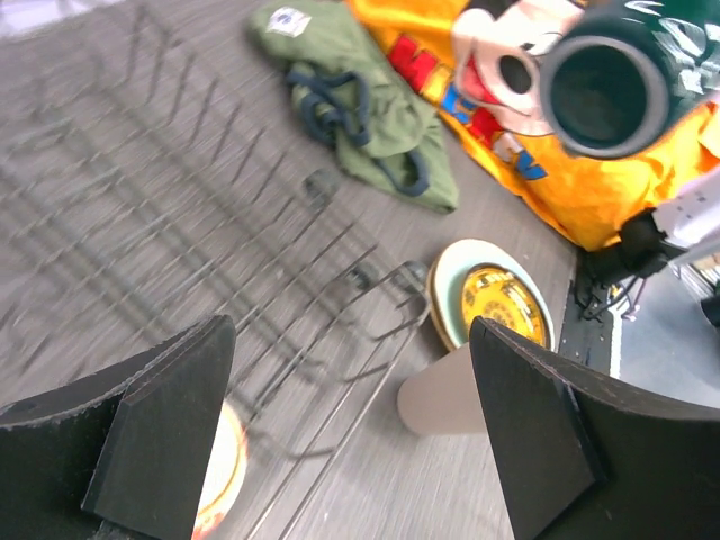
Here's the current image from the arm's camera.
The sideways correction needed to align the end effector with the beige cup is 7.1cm to the right.
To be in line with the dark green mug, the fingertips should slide 14.4cm to the right.
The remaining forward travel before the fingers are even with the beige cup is 7.6cm.
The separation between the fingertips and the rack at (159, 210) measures 32.3cm.
